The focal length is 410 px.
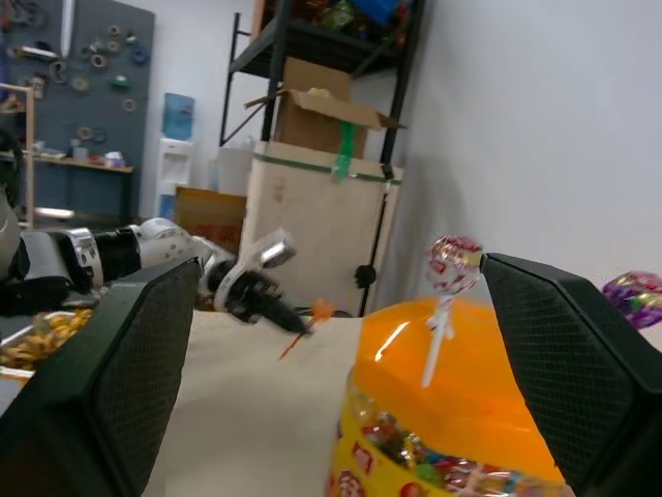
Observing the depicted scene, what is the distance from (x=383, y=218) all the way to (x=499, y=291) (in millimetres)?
1097

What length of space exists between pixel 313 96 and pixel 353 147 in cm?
16.9

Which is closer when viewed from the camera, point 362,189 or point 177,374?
point 177,374

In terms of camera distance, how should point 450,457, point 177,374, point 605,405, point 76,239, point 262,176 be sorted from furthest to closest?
point 262,176 > point 76,239 > point 450,457 > point 177,374 > point 605,405

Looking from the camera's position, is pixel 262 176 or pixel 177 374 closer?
pixel 177 374

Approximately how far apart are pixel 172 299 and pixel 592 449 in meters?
0.08

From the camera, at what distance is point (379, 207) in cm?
117.0

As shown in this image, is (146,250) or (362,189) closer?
(146,250)

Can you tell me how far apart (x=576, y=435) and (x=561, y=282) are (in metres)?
0.03

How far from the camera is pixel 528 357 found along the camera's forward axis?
81 mm

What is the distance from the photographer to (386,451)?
0.22m

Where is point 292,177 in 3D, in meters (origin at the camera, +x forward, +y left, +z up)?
(1.060, 0.085, 0.181)

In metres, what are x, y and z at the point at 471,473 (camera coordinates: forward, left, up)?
(0.194, -0.070, -0.109)

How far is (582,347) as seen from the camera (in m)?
0.07

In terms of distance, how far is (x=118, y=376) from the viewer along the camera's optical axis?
0.198ft

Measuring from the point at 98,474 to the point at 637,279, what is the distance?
0.21 meters

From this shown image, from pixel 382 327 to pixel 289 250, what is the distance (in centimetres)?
18.1

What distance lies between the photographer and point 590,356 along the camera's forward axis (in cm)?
6.4

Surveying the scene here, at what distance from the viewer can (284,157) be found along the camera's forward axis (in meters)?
1.04

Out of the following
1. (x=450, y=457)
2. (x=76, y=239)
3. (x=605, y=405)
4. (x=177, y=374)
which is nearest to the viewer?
(x=605, y=405)

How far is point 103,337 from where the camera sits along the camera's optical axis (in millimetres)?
62

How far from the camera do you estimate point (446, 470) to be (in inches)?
7.87

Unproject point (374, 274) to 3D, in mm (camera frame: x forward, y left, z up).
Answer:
(1207, -147, -80)
